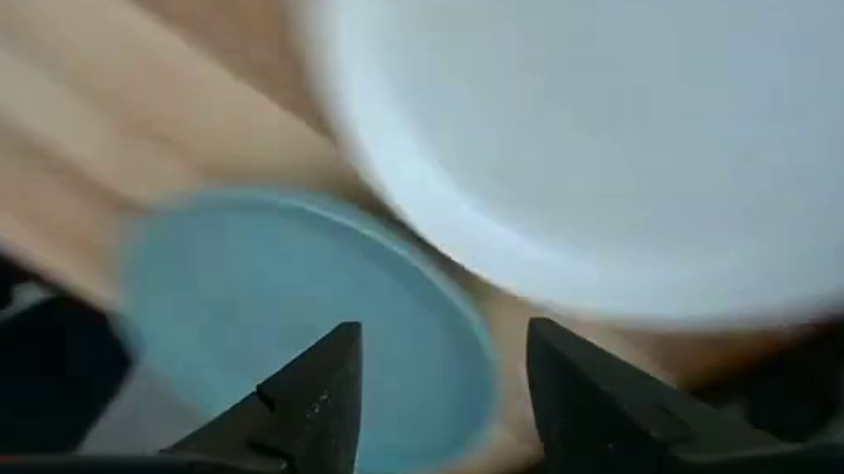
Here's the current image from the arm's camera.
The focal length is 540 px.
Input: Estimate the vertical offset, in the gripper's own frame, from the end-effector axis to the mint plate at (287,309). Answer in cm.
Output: The TCP, moving up or down in the gripper's own frame to center on the mint plate at (287,309), needs to go 5.4 centimeters down.
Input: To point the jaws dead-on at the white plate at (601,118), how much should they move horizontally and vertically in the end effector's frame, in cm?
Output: Move the gripper 4.9 centimeters to the right and 3.7 centimeters up.
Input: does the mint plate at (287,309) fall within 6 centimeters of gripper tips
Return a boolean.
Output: False
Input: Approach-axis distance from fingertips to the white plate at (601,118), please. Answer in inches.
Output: 2.4 inches from the fingertips.
